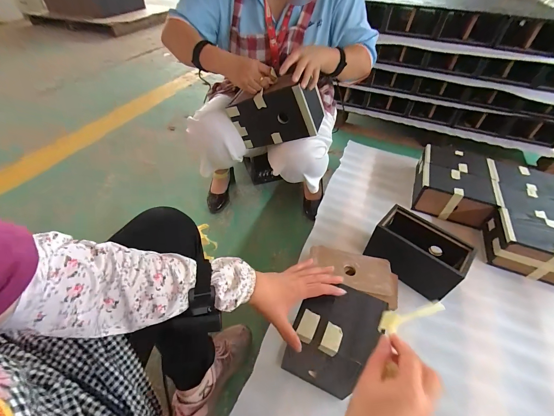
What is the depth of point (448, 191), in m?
0.88
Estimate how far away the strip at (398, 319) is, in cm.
34.4
